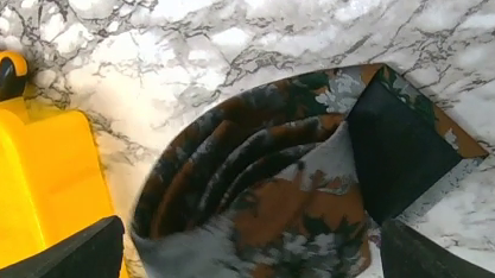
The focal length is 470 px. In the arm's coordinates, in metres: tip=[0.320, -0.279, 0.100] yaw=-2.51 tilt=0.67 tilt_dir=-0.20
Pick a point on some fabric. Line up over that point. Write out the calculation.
Fabric: pixel (251, 226)
Going straight down, the gripper lands at: (286, 197)
Offset right in the image: about -0.007 m
Offset up in the image: about -0.008 m
Image right, in the arm's axes = (cos(yaw), sin(yaw)) = (cos(-2.51), sin(-2.51)) = (-0.807, -0.590)
Image up, in the arm's axes = (-sin(yaw), cos(yaw)) = (0.590, -0.807)
Move = offset right * image right + offset up * image up = -0.007 * (-0.807, -0.590) + (-0.008) * (0.590, -0.807) = (0.001, 0.011) m
Goal = tip + move = (0.320, -0.279) + (0.001, 0.011) = (0.321, -0.268) m
Length of the move = sqrt(0.001^2 + 0.011^2) = 0.011 m
Lined up before moving (within 0.02 m)? 0.011 < 0.02, so yes
